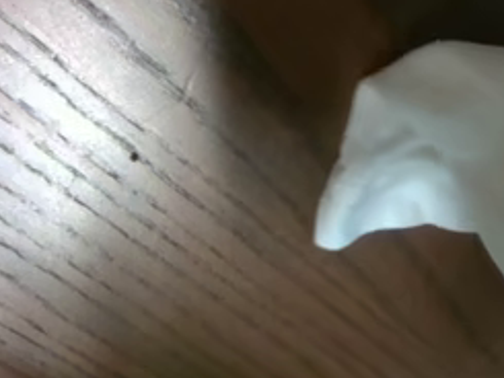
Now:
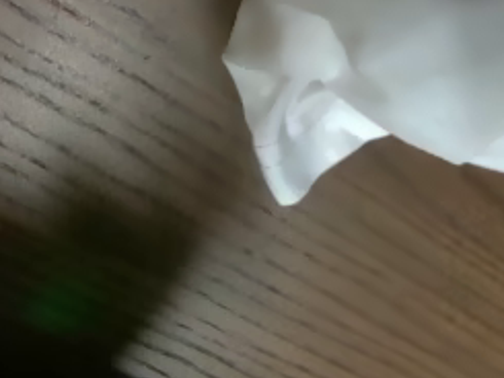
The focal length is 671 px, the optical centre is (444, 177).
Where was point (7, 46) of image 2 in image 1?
[227, 270]
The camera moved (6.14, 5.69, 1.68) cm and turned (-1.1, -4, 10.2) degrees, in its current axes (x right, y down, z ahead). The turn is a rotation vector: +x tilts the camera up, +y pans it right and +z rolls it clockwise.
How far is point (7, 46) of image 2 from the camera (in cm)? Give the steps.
Same point in image 1: (227, 270)
Lens distortion: too large to triangulate
Depth by eye ≈ 14.8 cm
